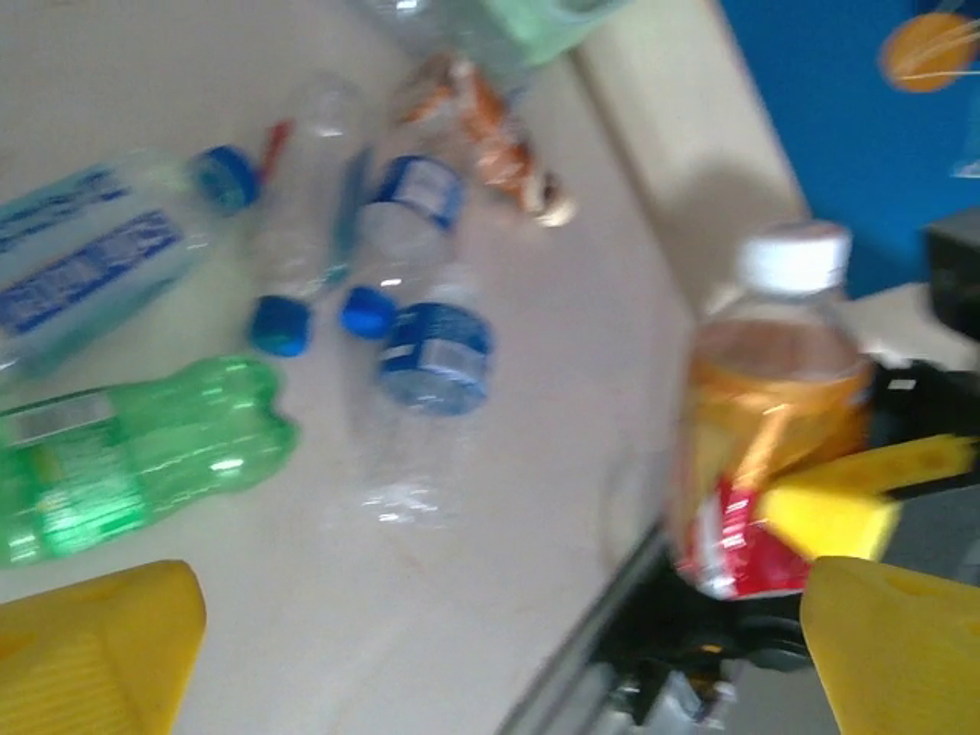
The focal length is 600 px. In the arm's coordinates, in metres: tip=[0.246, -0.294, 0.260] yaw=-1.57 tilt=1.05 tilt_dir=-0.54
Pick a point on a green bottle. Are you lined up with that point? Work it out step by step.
Green bottle: at (100, 463)
Going straight down, the gripper lands at: (136, 609)
Gap right in the picture ≈ -0.034 m
Gap up in the picture ≈ 0.049 m
Picture right, in the arm's axes = (cos(yaw), sin(yaw)) = (cos(-1.57), sin(-1.57)) = (0.001, -1.000)
Picture up, in the arm's axes = (-sin(yaw), cos(yaw)) = (1.000, 0.001)
Move = gap right × picture right + gap up × picture up = -0.034 × (0.001, -1.000) + 0.049 × (1.000, 0.001) = (0.049, 0.034) m
Target = tip + move = (0.246, -0.294) + (0.049, 0.034) = (0.295, -0.260) m
Distance to move = √(0.049² + 0.034²) = 0.060 m
Lined up (within 0.02 m)? 0.060 ≥ 0.02, so no
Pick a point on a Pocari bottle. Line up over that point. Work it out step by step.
Pocari bottle: at (94, 244)
Going straight down, the gripper lands at: (136, 609)
Gap right in the picture ≈ -0.055 m
Gap up in the picture ≈ 0.134 m
Picture right, in the arm's axes = (cos(yaw), sin(yaw)) = (cos(-1.57), sin(-1.57)) = (0.001, -1.000)
Picture up, in the arm's axes = (-sin(yaw), cos(yaw)) = (1.000, 0.001)
Move = gap right × picture right + gap up × picture up = -0.055 × (0.001, -1.000) + 0.134 × (1.000, 0.001) = (0.134, 0.055) m
Target = tip + move = (0.246, -0.294) + (0.134, 0.055) = (0.380, -0.239) m
Distance to move = √(0.134² + 0.055²) = 0.145 m
Lined up already (within 0.02 m)? 0.145 ≥ 0.02, so no
